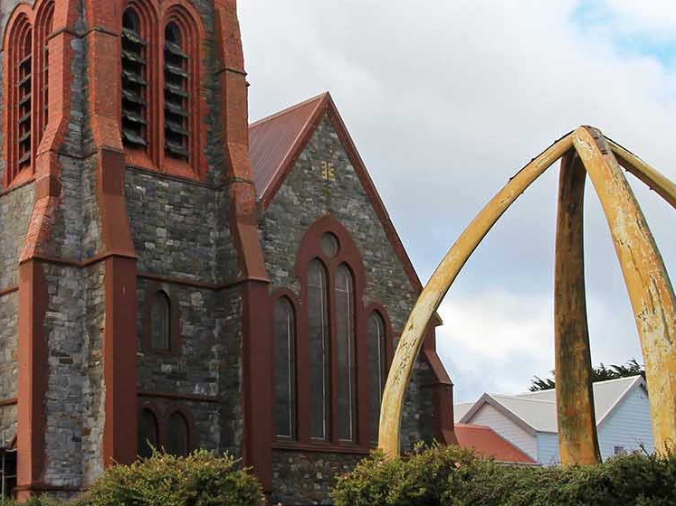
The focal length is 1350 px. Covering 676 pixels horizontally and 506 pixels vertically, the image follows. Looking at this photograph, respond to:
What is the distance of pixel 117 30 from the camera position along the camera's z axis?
3474cm

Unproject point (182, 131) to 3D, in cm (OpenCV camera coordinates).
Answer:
(-422, -330, 3638)

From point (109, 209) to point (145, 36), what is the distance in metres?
6.05

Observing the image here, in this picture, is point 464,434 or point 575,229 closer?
point 575,229

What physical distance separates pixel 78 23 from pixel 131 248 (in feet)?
20.8

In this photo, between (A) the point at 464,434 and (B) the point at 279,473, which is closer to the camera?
(B) the point at 279,473

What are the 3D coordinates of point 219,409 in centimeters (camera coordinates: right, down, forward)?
(-302, 399, 3453)

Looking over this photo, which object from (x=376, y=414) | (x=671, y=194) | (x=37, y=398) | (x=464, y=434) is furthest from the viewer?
(x=464, y=434)

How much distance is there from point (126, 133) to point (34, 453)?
29.6 feet

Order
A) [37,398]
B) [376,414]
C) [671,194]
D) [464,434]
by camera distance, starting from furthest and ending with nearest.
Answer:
[464,434]
[376,414]
[37,398]
[671,194]

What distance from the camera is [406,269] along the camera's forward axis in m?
39.9

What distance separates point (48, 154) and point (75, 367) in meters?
5.30

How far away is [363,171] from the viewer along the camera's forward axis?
131ft

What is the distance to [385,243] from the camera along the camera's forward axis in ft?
131

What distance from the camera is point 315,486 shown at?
35.5 m

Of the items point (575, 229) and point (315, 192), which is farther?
point (315, 192)

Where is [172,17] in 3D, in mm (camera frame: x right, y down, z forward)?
(-4581, -6526, 36961)

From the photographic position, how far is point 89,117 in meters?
33.7

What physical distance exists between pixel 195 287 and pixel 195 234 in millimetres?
1518

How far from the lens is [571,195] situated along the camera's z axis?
848 inches

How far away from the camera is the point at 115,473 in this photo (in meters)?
21.5

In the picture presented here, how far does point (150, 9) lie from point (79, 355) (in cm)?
1006

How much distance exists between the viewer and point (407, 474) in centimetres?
1807
